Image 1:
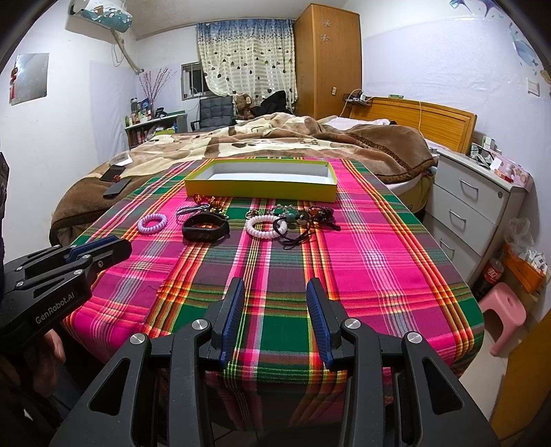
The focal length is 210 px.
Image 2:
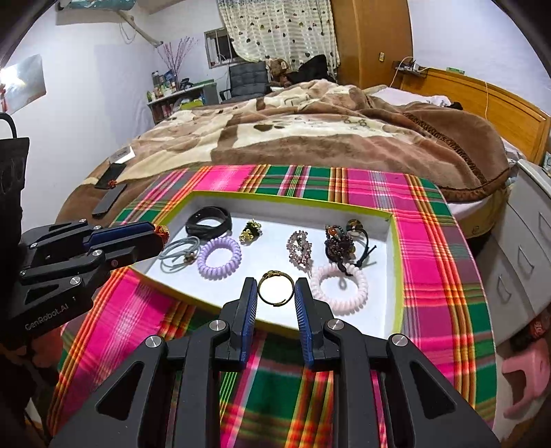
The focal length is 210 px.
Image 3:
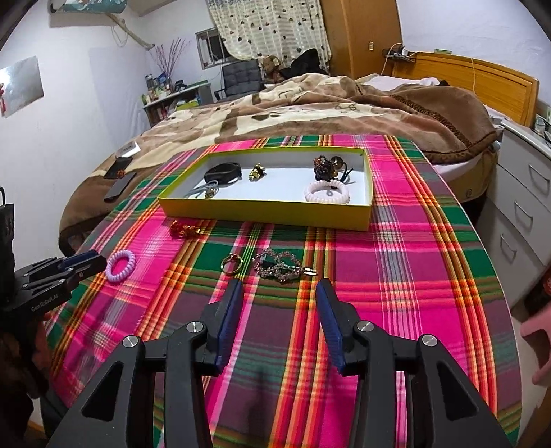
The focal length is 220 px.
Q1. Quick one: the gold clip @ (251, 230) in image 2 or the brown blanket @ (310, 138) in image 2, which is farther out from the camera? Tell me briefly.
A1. The brown blanket.

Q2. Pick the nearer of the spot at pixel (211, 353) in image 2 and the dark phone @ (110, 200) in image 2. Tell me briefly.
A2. Pretty sure it's the spot at pixel (211, 353) in image 2.

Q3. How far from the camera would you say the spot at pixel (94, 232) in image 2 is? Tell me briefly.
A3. Looks like 0.114 metres.

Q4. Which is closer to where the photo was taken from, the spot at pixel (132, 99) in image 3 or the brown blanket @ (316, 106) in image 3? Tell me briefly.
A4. The brown blanket @ (316, 106) in image 3 is in front.

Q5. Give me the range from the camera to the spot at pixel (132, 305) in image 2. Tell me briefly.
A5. 0.197 metres.

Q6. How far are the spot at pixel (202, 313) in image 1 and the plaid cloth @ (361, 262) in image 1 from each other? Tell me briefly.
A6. That's roughly 0.178 metres.

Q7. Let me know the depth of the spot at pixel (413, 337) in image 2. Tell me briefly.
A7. The depth is 0.143 metres.

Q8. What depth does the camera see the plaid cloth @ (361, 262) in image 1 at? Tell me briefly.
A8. I'd say 0.228 metres.

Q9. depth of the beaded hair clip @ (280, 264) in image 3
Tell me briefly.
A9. About 0.196 metres.

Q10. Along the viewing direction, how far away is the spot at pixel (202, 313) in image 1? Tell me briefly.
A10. Close to 0.173 metres.

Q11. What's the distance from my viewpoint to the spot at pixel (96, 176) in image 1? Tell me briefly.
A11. 0.667 metres or so.

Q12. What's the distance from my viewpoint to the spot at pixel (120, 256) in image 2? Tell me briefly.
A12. Its depth is about 0.105 metres.

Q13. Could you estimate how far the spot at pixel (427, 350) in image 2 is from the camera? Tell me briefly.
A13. Its depth is about 0.130 metres.

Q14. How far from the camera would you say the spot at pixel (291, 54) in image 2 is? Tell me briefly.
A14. It's about 1.835 metres away.

